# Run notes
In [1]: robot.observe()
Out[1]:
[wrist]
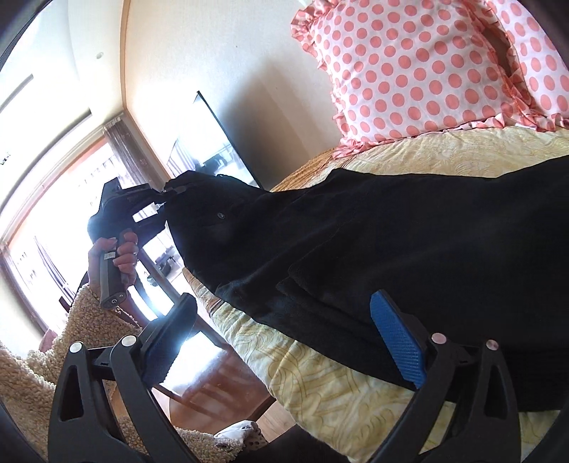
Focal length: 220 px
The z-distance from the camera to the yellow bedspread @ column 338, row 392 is 10.3cm.
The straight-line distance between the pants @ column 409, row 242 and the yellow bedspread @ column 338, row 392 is 12.8cm.
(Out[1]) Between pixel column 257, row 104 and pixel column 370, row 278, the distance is 89.0cm.
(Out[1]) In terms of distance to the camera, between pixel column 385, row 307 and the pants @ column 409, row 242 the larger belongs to the pants @ column 409, row 242.
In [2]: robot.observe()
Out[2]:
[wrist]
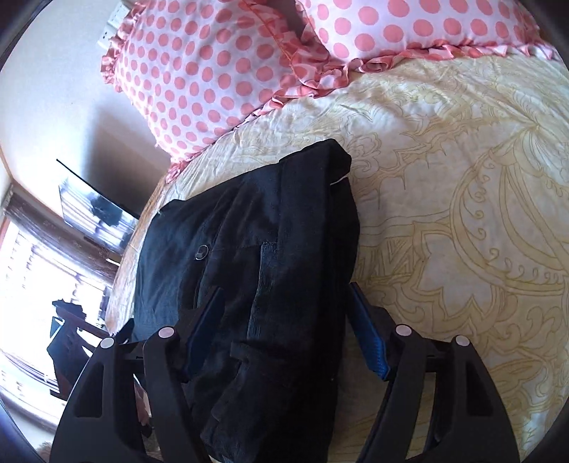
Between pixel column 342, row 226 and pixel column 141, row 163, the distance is 93.6cm.
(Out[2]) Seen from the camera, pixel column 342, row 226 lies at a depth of 12.2cm.
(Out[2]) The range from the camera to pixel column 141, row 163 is 75.2cm.
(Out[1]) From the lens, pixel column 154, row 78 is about 118.4cm away.
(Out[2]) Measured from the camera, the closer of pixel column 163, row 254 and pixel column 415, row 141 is pixel column 415, row 141.
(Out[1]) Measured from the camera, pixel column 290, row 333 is 15.5cm away.
